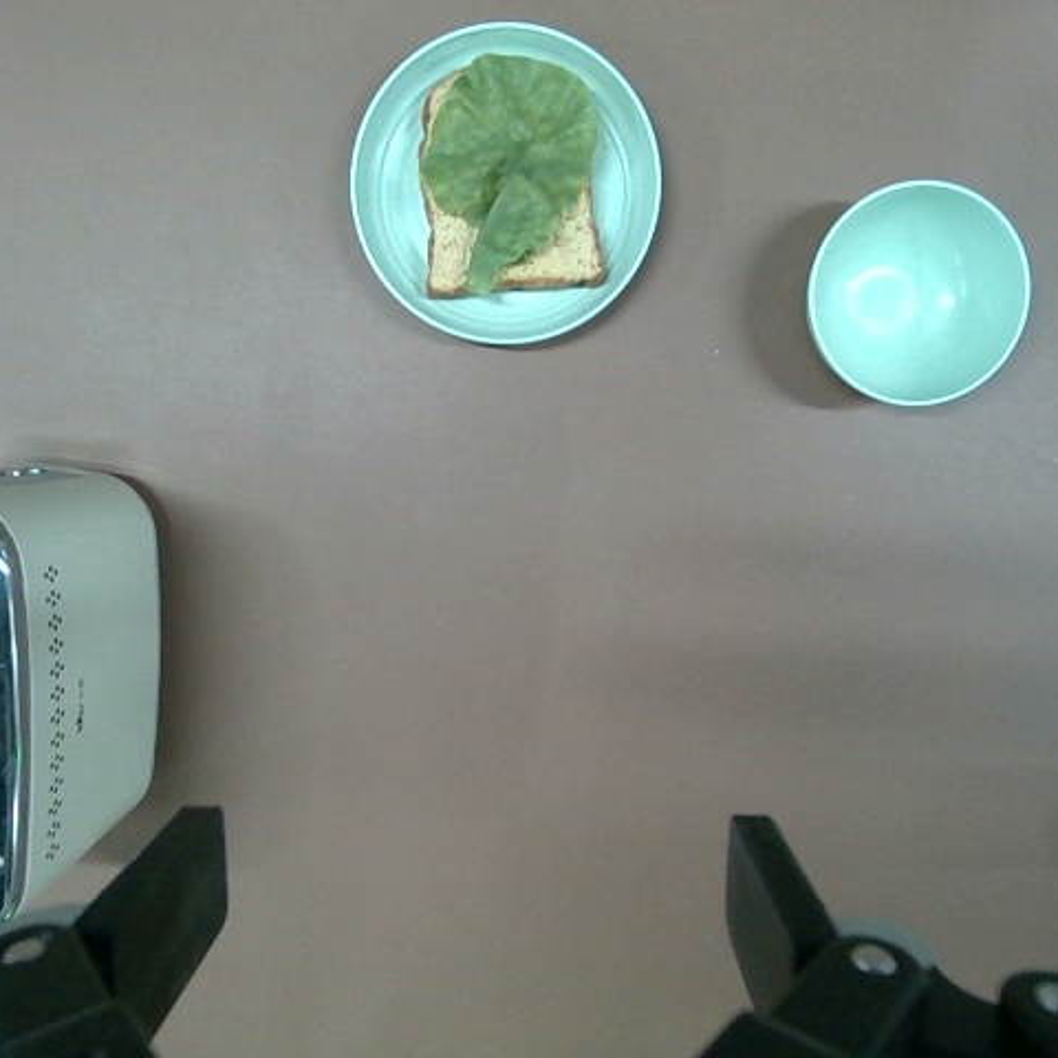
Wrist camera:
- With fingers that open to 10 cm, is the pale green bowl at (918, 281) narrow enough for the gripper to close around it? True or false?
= False.
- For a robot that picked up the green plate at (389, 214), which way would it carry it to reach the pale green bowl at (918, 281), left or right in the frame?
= right
